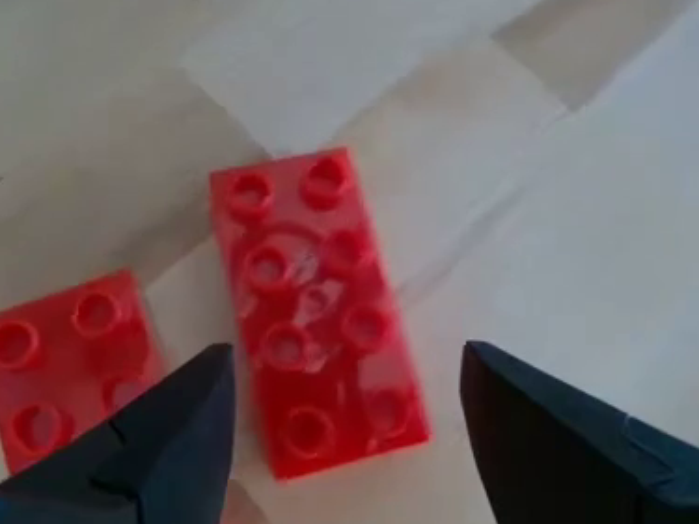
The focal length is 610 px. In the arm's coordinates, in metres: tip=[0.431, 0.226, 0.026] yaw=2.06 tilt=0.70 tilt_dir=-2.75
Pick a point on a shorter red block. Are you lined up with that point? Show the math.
Shorter red block: at (321, 316)
Going straight down, the gripper lands at: (349, 374)
Error right in the picture ≈ -0.006 m
Error up in the picture ≈ 0.011 m
Picture right, in the arm's axes = (cos(yaw), sin(yaw)) = (cos(2.06), sin(2.06)) = (-0.470, 0.883)
Picture up, in the arm's axes = (-sin(yaw), cos(yaw)) = (-0.883, -0.470)
Move = error right × picture right + error up × picture up = -0.006 × (-0.470, 0.883) + 0.011 × (-0.883, -0.470) = (-0.007, -0.010) m
Goal = tip + move = (0.431, 0.226) + (-0.007, -0.010) = (0.424, 0.216) m
Length of the move = √((-0.007)² + (-0.010)²) = 0.012 m
Lined up (within 0.02 m)? 0.012 < 0.02, so yes
